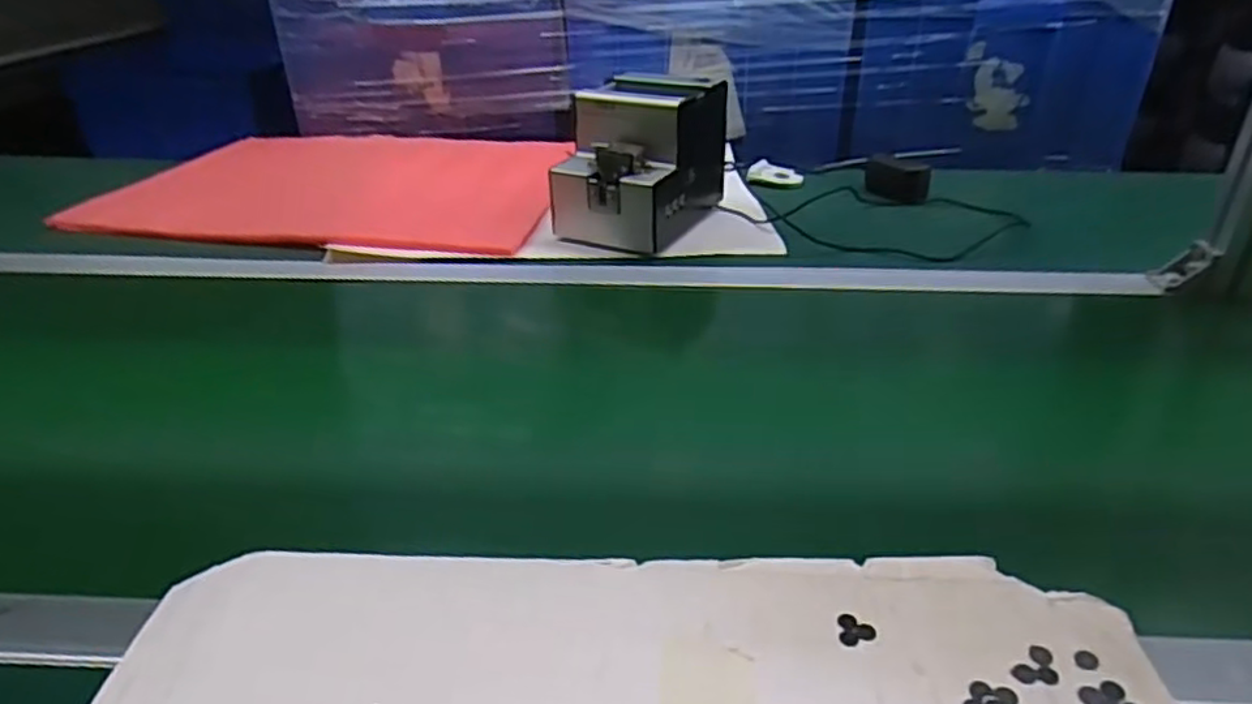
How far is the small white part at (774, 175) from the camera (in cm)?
104.5
